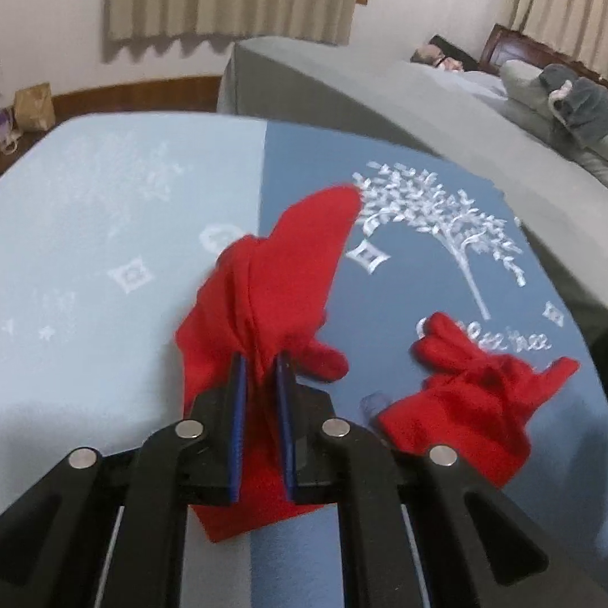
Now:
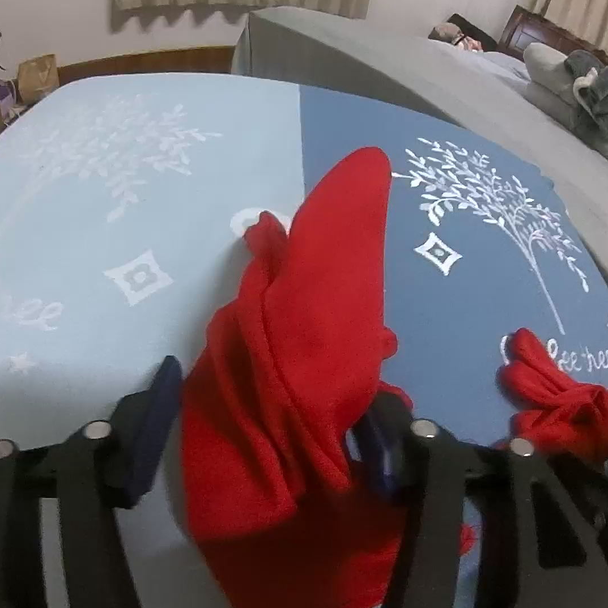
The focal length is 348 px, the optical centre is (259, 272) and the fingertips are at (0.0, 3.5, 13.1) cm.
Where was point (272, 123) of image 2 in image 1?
[239, 159]
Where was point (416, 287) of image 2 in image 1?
[343, 283]
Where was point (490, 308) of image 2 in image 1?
[411, 298]
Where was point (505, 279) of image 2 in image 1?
[429, 275]
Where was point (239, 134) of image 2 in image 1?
[214, 168]
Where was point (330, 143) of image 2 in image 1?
[291, 176]
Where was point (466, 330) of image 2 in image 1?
[383, 314]
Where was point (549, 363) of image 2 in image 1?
[463, 338]
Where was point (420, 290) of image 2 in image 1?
[346, 285]
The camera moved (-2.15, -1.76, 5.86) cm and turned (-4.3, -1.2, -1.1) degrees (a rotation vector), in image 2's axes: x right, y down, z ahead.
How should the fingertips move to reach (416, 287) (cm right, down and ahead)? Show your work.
In image 1: (343, 283)
Lens distortion: too large to triangulate
Estimated depth ≈ 17.0 cm
Right of the camera ≈ 8.2 cm
Down from the camera ≈ 0.8 cm
From the fingertips = (right, down, depth) - fingertips = (8.2, 0.8, 17.0) - (0.0, 3.5, 13.1) = (8.2, -2.7, 3.9) cm
Is that point where the fingertips would close? no
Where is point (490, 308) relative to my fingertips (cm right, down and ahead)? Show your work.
In image 1: (411, 298)
Lens distortion: too large to triangulate
Estimated depth ≈ 16.6 cm
Right of the camera ≈ 13.2 cm
Down from the camera ≈ 2.0 cm
From the fingertips = (right, down, depth) - fingertips = (13.2, 2.0, 16.6) - (0.0, 3.5, 13.1) = (13.2, -1.5, 3.5) cm
Is that point where the fingertips would close? no
